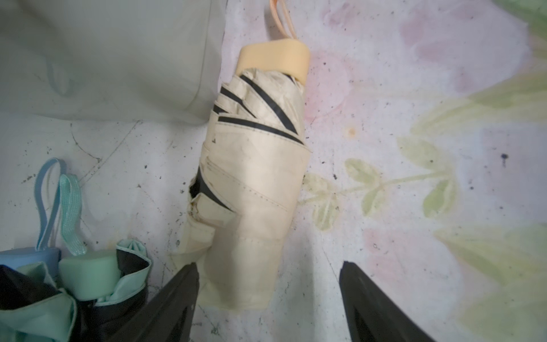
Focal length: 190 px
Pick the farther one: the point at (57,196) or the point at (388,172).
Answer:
The point at (57,196).
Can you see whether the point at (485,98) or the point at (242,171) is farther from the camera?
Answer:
The point at (485,98).
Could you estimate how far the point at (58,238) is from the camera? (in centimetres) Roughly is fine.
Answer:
18cm.
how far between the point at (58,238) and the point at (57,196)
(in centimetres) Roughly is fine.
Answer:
4cm.
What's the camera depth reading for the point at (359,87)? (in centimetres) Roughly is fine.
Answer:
14cm.
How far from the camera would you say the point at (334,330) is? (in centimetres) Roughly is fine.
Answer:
13cm.
